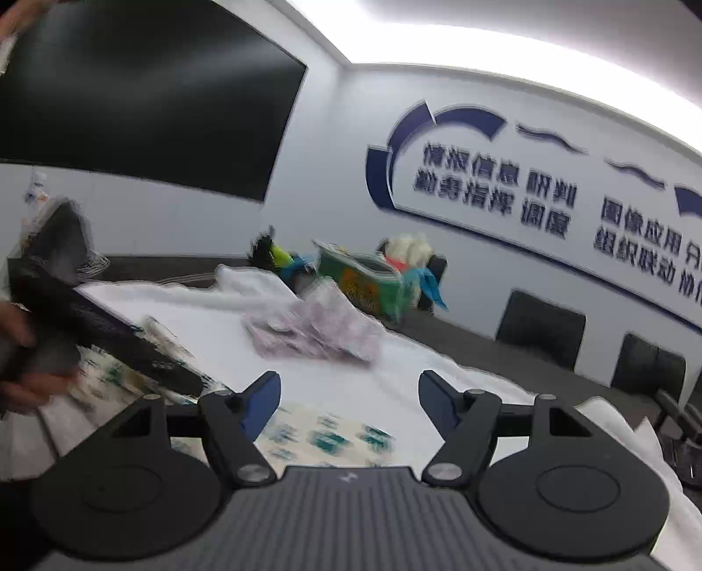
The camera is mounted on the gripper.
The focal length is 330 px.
quick q: the surface at 200,253 under 6 m from the cam? Write 1 for yes and 0 for no.
1
Please compare the surface at 300,124 and the surface at 106,123 and say which is nearer to the camera.
the surface at 106,123
Checking: how far is the surface at 203,54 from my camera right now (m)?
1.65 m from the camera.
Can you tell how far the surface at 366,215 is from the camera (m)?
2.99 m.
Okay, how far behind the surface at 513,336 does the surface at 284,94 sit (m)?
Around 0.90 m deeper.
What's the distance between the surface at 203,54 and the surface at 300,124 (m)?
Around 1.28 m.
